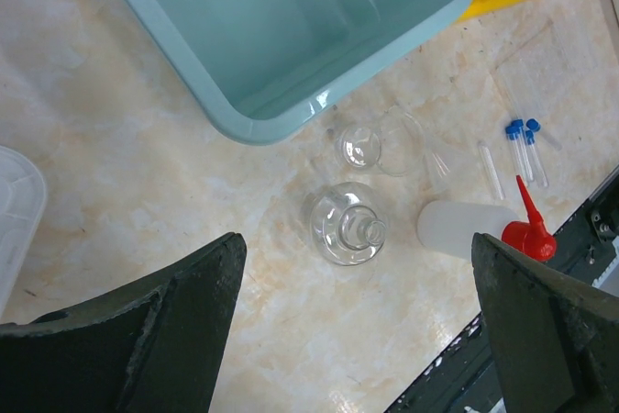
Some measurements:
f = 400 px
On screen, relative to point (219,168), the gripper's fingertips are lower.
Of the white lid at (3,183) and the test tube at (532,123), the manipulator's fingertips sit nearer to the white lid.
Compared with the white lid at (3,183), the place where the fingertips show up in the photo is lower.
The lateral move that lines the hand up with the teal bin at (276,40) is 7 centimeters left.
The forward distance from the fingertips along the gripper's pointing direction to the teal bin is 26 centimeters.
